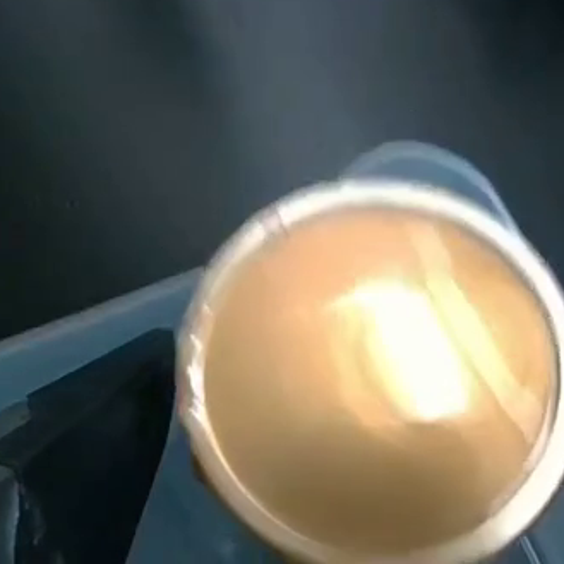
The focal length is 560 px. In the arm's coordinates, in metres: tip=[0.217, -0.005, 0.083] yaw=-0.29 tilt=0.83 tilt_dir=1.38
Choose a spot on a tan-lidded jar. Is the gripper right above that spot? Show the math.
Tan-lidded jar: at (371, 398)
Spot straight below the gripper: (358, 356)
Offset right in the picture: about 0.001 m
Offset up in the picture: about -0.015 m
Picture right, in the arm's axes = (cos(yaw), sin(yaw)) = (cos(-0.29), sin(-0.29)) = (0.958, -0.286)
Picture up, in the arm's axes = (-sin(yaw), cos(yaw)) = (0.286, 0.958)
Move = offset right * picture right + offset up * picture up = 0.001 * (0.958, -0.286) + (-0.015) * (0.286, 0.958) = (-0.003, -0.015) m
Goal = tip + move = (0.217, -0.005) + (-0.003, -0.015) = (0.214, -0.020) m
Length of the move = sqrt((-0.003)^2 + (-0.015)^2) = 0.015 m
Lined up (within 0.02 m)? 0.015 < 0.02, so yes
